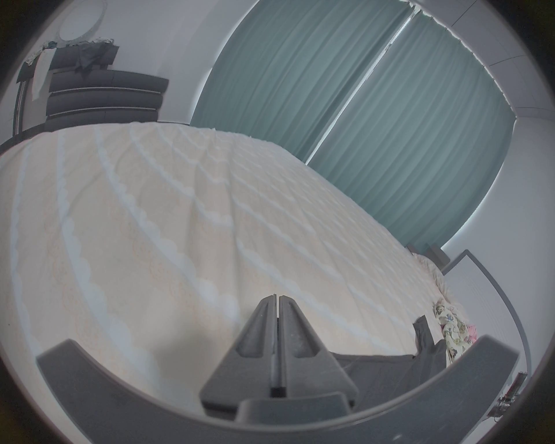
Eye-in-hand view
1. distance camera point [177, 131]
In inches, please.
12.8 inches
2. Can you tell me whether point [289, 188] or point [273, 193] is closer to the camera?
point [273, 193]
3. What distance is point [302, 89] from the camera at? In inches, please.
43.9 inches
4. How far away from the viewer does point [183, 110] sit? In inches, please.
59.1 inches
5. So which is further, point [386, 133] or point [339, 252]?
point [386, 133]
